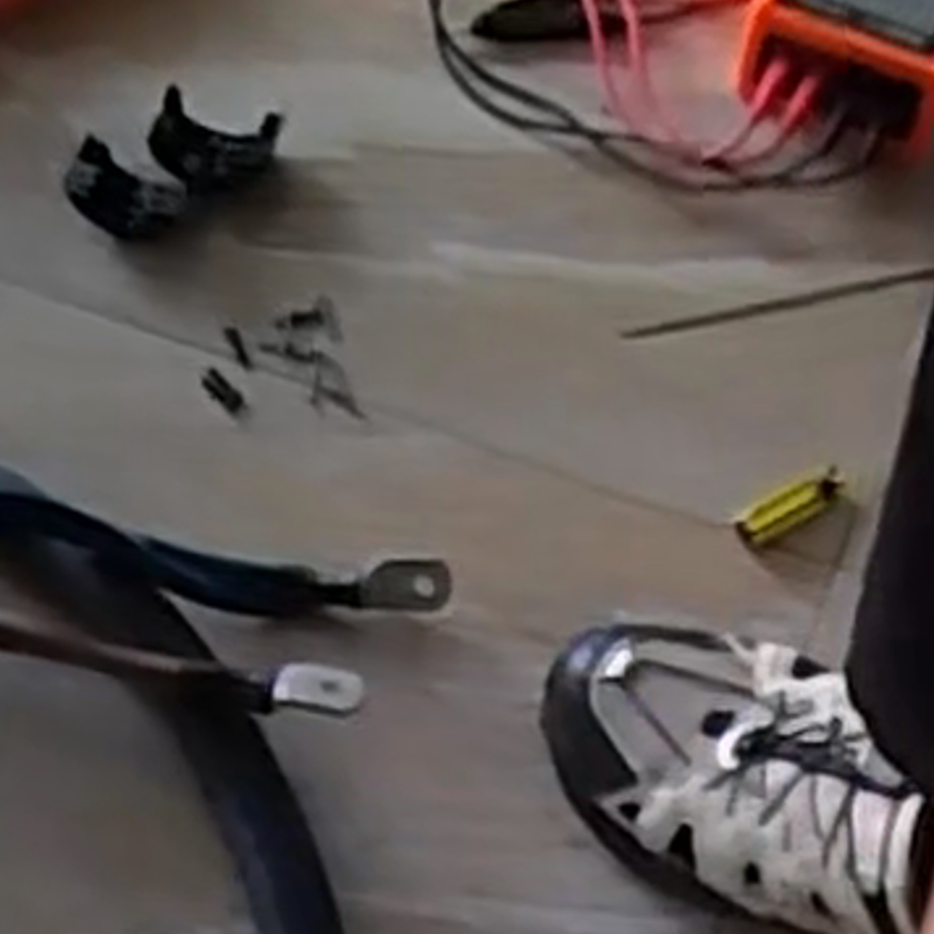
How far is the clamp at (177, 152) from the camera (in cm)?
96.5
